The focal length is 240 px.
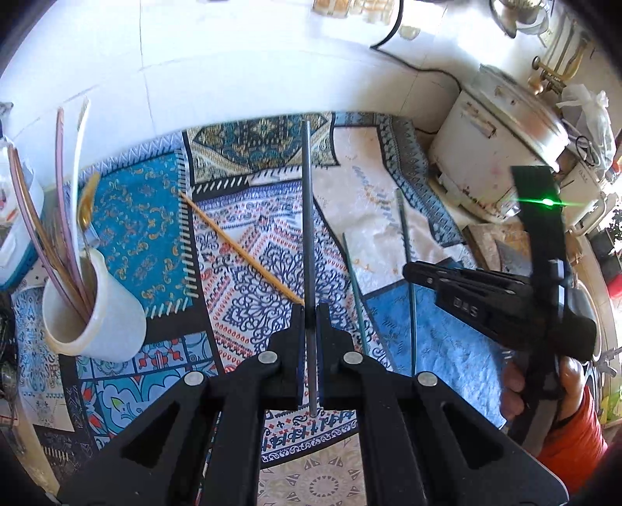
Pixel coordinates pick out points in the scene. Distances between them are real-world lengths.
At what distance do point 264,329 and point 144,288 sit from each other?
148mm

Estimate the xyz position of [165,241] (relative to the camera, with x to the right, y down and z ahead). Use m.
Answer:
(-0.180, -0.012, 0.256)

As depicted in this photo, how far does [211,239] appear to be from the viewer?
0.27 meters

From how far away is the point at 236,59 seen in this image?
227 millimetres

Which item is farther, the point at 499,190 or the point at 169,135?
the point at 499,190

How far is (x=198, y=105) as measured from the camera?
26.5 cm

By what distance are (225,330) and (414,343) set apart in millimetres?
215

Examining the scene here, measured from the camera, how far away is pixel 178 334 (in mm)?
208

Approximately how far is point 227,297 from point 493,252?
432 millimetres

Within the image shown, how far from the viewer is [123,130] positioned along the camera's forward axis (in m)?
0.23

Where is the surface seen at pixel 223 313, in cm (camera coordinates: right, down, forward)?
(-9.1, 6.5, 23.1)

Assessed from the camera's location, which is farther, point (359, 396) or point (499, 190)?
point (499, 190)

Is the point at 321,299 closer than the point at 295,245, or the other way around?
the point at 321,299

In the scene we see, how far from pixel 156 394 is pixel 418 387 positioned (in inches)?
9.40

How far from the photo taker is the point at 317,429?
0.19 metres

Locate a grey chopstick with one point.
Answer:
[307, 218]

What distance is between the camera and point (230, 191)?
1.032 ft

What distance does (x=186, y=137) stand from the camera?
0.934 ft
